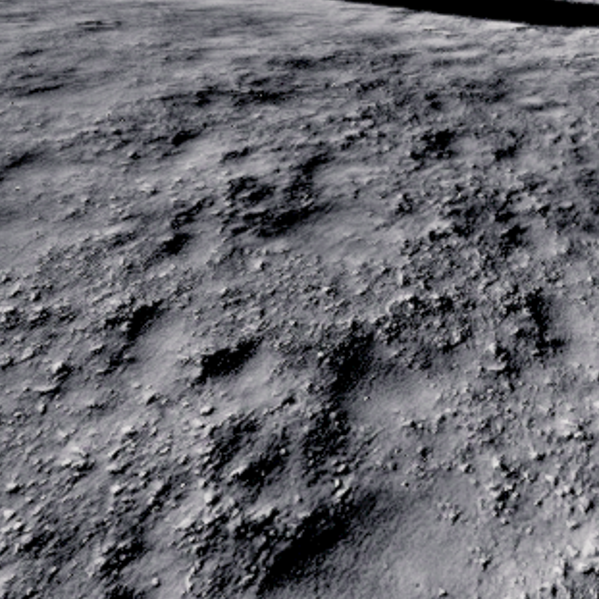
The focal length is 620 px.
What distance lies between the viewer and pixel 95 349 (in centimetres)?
601

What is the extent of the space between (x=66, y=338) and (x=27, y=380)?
1.83 feet

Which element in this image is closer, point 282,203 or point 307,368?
point 307,368

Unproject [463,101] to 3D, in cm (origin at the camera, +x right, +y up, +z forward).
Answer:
(299, 364, 1081)

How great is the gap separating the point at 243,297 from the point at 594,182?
545 cm

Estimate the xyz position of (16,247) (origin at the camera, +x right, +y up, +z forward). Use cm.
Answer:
(-323, 63, 718)

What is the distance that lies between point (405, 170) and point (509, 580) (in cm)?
578

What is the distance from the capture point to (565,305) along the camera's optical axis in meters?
6.53

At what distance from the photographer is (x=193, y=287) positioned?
6.69m

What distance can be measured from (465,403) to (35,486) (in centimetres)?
356

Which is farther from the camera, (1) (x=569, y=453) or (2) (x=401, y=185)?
(2) (x=401, y=185)

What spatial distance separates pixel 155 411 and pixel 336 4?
626 inches

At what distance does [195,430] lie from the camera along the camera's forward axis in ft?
17.5

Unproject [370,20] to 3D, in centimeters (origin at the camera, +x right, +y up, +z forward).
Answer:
(194, 761, 1599)

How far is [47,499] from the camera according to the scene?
486 cm

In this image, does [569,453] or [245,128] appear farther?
[245,128]

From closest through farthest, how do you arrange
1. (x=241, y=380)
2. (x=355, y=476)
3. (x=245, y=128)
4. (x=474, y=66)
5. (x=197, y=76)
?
(x=355, y=476), (x=241, y=380), (x=245, y=128), (x=197, y=76), (x=474, y=66)

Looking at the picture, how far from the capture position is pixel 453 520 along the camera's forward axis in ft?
15.4

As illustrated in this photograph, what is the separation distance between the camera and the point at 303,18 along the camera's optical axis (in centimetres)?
1568

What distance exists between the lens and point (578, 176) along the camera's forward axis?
867 centimetres

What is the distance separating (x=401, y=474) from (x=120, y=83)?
29.0 feet

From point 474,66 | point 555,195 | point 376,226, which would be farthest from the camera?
point 474,66

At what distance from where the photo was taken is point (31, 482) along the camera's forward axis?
4.97 metres
